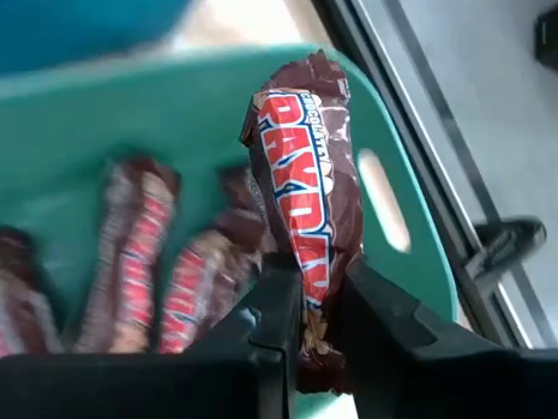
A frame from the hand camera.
Please determine whether the surface at (334,258) is closer to the camera than the surface at (57,144).
Options: No | Yes

Yes

In terms of distance to the camera, which is greater: the surface at (499,161) or the surface at (35,257)?
Options: the surface at (499,161) | the surface at (35,257)

the surface at (499,161)

Need depth of the surface at (538,315) from the camera.
Options: 152.0 cm | 87.9 cm

152.0 cm

Estimate the distance that separates the surface at (420,81) and the surface at (343,317).
Options: 222.8 cm | 158.1 cm

158.1 cm

